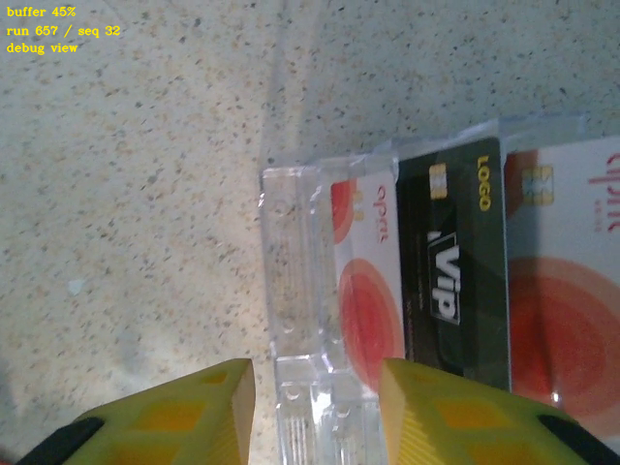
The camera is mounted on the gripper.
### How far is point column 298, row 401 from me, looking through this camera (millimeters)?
207 millimetres.

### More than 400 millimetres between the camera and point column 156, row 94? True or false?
False.

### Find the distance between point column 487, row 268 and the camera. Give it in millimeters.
114 millimetres.

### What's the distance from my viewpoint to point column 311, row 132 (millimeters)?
198 millimetres.

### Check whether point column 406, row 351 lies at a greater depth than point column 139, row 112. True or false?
False.

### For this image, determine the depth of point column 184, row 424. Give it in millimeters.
67 millimetres.

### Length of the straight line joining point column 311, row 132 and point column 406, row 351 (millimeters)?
118 millimetres.

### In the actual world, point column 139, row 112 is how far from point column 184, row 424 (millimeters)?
175 millimetres.

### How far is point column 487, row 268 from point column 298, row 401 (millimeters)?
137 millimetres.

